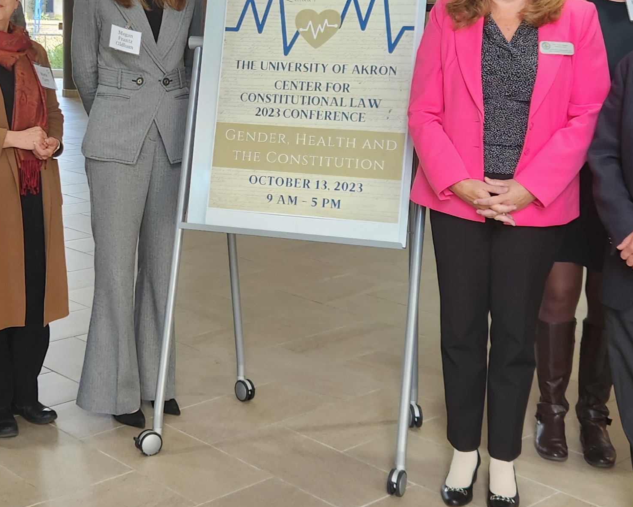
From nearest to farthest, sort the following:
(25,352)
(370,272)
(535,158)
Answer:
(535,158) → (25,352) → (370,272)

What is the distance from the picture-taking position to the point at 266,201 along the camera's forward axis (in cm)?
319

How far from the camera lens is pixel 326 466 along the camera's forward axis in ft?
10.8

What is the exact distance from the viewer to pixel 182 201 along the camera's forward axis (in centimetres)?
319

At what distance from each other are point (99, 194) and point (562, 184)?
1.42 metres

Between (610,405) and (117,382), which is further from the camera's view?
(610,405)

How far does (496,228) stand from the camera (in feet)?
9.49

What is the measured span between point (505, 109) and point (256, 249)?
334cm

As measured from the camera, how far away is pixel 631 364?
9.21 ft

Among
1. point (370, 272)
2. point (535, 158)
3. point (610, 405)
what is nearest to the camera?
point (535, 158)

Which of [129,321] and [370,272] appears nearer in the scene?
[129,321]

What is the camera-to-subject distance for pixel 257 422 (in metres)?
3.57

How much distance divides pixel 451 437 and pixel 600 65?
1137mm

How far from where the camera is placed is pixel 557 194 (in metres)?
2.78

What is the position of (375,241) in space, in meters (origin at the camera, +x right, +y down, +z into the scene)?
(0.17, -0.04, 3.09)

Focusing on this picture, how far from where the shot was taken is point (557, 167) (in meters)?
2.76

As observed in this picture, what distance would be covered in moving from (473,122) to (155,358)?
1.37m

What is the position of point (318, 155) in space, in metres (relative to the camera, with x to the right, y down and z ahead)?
(0.00, -0.31, 3.16)

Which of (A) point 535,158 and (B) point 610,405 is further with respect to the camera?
(B) point 610,405

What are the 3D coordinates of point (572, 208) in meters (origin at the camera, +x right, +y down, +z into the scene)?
(0.69, -0.13, 2.89)

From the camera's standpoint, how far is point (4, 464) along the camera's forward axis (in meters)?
3.12

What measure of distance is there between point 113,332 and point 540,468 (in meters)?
1.42

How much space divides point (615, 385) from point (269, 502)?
1.01 metres
